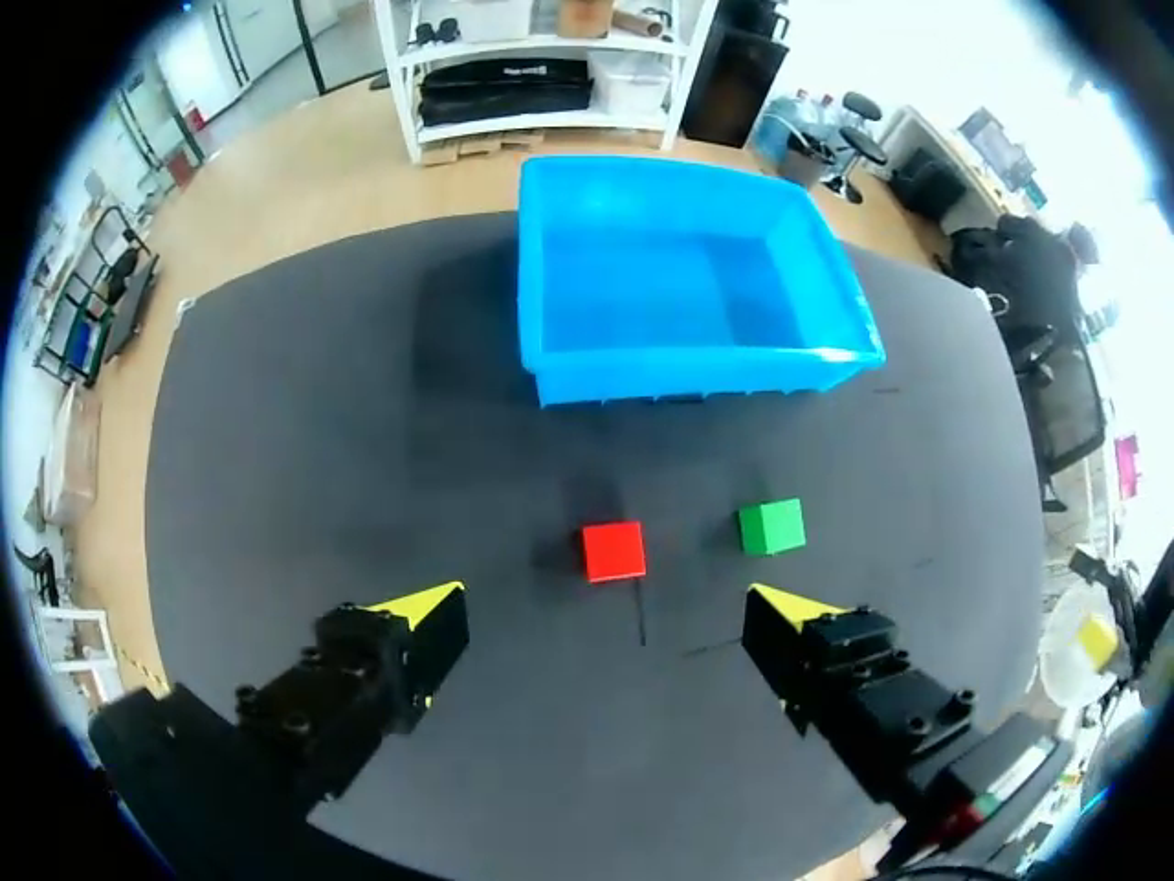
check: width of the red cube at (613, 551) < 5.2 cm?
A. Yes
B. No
A
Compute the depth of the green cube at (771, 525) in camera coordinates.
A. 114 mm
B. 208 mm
B
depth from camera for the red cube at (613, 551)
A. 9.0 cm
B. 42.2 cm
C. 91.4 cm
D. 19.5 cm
D
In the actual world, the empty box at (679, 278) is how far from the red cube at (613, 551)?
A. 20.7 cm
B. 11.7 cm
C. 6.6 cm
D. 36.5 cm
A
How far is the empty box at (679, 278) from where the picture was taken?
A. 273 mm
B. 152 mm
A
